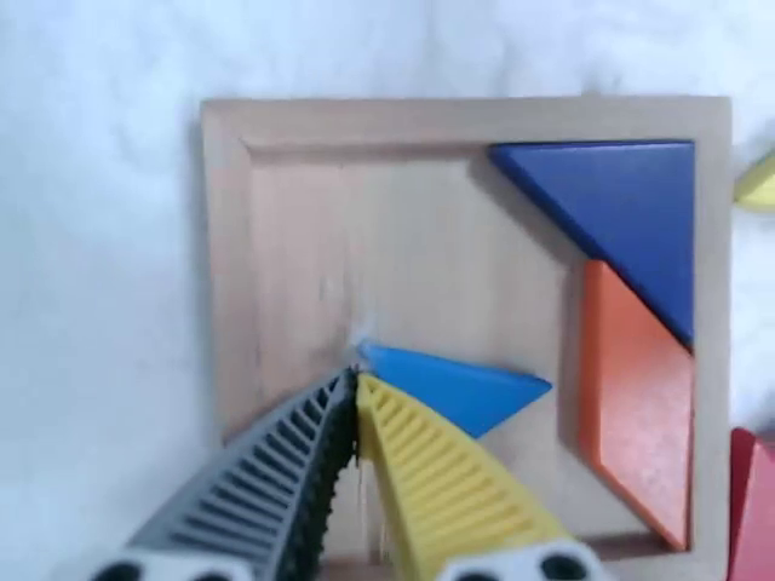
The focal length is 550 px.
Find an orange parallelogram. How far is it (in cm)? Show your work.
Location: (636, 424)
Edge pixels: (578, 404), (693, 407)
Span in the image = √((693 - 578)² + (407 - 404)²) = 115 px
Physical span ≈ 2.4 cm
Depth = focal length · physical span / span in the image = 550 · 2.4 / 115 = 11.5 cm
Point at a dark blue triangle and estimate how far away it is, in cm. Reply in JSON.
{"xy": [618, 206], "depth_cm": 11.3}
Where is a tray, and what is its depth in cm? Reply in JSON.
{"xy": [224, 266], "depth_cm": 11.3}
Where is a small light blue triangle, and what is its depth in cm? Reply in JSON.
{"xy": [466, 390], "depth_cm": 12.3}
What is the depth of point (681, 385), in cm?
12.0
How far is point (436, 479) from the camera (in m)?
0.093
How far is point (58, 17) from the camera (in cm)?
10.8
